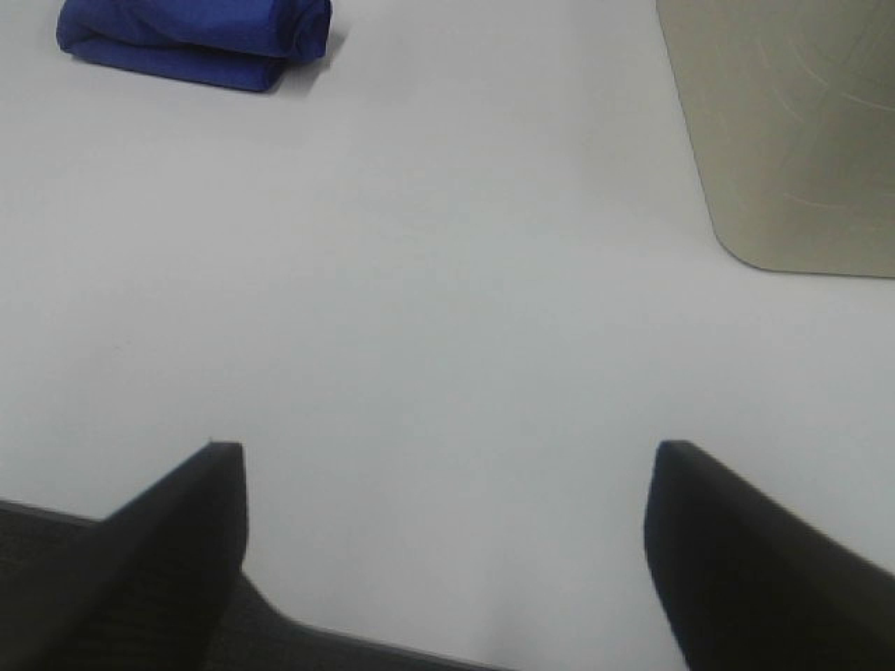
Input: Give a pixel on the towel, and its distance along the optical axis in m. Format: JSON
Output: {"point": [196, 35], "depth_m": 0.438}
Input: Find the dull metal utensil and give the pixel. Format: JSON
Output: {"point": null}
